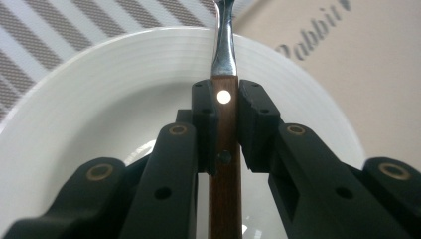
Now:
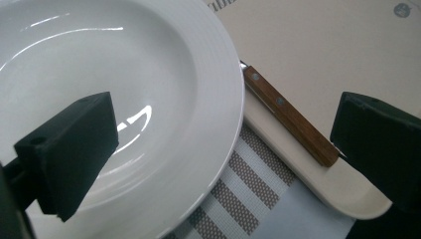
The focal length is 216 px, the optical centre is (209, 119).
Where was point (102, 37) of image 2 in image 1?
hidden
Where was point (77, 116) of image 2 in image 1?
on the gripper
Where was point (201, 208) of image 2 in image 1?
out of view
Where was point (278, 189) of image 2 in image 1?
out of view
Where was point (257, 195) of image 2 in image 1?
out of view
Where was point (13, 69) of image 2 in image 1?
hidden
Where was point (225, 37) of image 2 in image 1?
[349, 133]
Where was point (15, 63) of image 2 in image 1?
hidden
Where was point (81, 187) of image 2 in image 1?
on the gripper
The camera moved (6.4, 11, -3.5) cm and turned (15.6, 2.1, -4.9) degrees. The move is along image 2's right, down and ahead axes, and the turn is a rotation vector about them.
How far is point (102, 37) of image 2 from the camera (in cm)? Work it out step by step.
Match in image 1: hidden, so can't triangulate
Estimated depth ≈ 17.0 cm
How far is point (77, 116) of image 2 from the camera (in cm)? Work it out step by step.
Match in image 1: it moves with the camera, so can't triangulate
Estimated depth ≈ 6.6 cm
